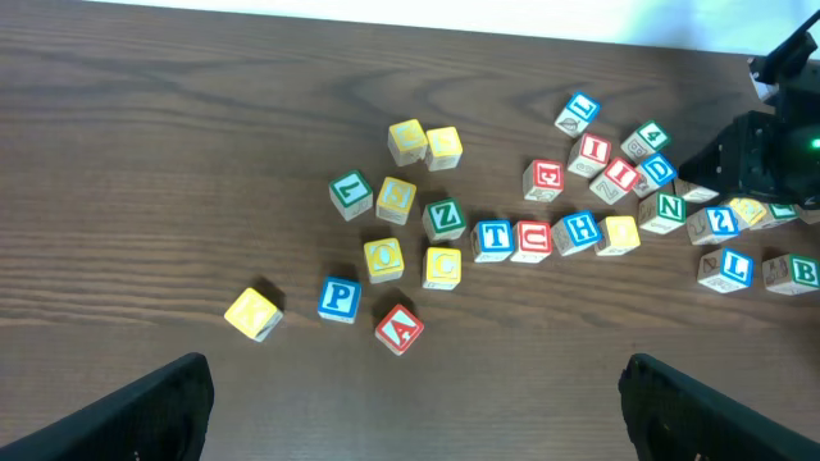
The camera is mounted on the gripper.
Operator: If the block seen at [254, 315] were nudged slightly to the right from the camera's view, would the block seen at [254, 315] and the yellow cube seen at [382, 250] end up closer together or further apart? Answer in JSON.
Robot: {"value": "closer together"}
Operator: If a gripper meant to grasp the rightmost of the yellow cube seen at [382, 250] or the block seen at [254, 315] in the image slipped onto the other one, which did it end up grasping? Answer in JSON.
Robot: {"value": "the block"}
